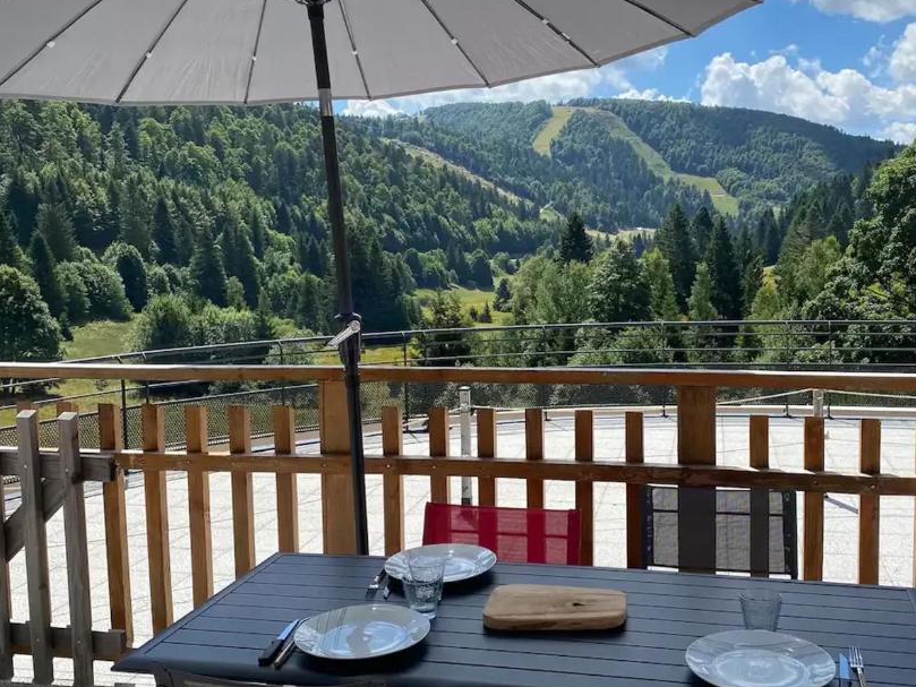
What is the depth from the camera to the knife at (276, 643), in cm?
160.6
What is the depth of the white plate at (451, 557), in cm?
198.8
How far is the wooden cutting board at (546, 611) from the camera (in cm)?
170.8
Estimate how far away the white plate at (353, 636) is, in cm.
164.3
